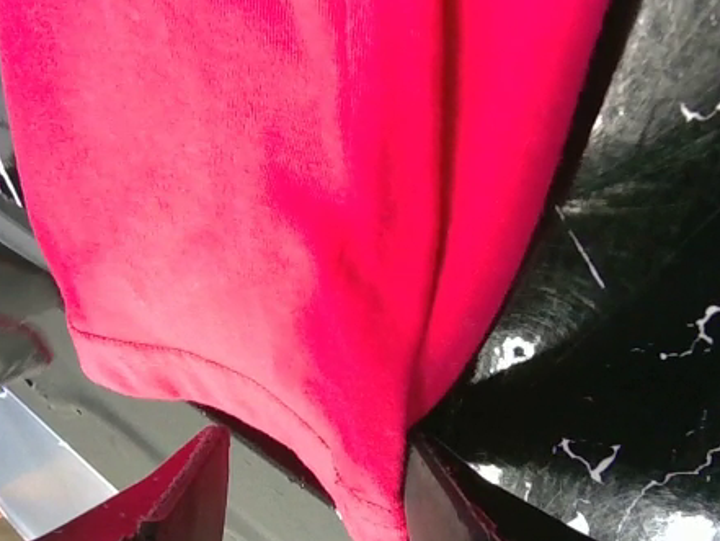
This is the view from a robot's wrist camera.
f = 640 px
Q1. Find the left/right offset of the red cloth at (x=288, y=164) relative to the tips of the gripper.
A1. left by 0.4cm

